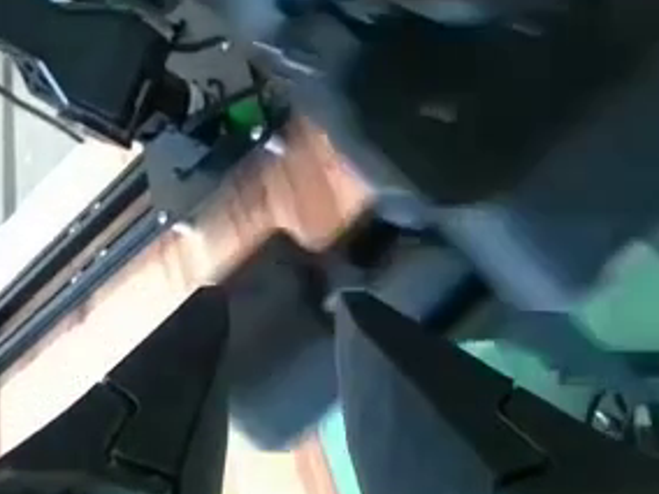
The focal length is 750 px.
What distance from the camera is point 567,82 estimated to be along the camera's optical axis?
0.433ft

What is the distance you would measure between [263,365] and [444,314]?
47mm

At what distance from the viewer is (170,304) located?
1.939 feet

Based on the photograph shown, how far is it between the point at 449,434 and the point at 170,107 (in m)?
0.50

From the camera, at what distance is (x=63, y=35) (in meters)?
0.44

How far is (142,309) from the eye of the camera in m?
0.61

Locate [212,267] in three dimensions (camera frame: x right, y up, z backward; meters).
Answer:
(-0.091, -0.016, -0.571)

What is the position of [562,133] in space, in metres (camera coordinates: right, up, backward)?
(0.038, 0.019, -0.129)

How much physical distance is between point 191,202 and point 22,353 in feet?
0.92

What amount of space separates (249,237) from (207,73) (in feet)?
0.43

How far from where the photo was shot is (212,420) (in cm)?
7.8

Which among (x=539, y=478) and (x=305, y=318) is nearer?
(x=539, y=478)

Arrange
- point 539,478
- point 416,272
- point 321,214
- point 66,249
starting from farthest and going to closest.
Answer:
point 66,249 > point 321,214 > point 416,272 > point 539,478

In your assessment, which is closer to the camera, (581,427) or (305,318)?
(581,427)

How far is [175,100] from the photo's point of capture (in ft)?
1.77

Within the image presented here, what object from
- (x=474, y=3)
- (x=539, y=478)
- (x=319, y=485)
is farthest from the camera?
(x=319, y=485)

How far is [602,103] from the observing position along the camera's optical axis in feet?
0.42

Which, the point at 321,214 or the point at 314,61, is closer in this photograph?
the point at 314,61

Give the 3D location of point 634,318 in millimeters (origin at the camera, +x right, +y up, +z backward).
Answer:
(135, -32, -361)

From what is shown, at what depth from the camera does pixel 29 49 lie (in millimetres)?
430

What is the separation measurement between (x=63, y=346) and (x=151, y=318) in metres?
0.13

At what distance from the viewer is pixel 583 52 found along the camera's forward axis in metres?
0.13

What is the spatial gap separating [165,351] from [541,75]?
86 mm
